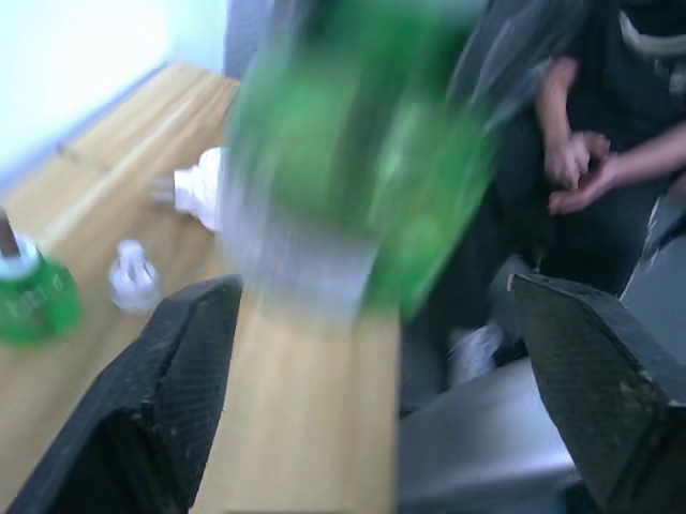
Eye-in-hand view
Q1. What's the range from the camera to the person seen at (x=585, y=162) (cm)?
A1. 86.3 cm.

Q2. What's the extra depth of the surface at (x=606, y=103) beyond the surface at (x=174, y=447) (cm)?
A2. 82.2 cm.

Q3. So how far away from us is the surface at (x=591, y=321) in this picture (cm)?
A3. 7.3 cm.

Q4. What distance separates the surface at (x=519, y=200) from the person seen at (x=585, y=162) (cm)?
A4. 14.8 cm.

